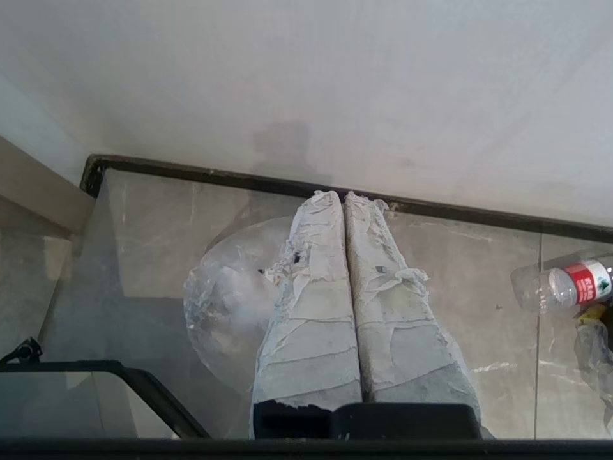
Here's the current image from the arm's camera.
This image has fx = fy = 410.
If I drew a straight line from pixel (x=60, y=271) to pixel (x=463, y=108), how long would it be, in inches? Roughly 27.8in
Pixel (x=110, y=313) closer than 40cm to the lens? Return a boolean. False
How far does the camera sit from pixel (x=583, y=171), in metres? Roughly 0.526m
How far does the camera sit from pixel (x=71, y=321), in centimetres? Roughly 70.7cm
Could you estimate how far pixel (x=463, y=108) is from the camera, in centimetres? Roughly 44.3cm
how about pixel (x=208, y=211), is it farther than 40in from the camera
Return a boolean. False
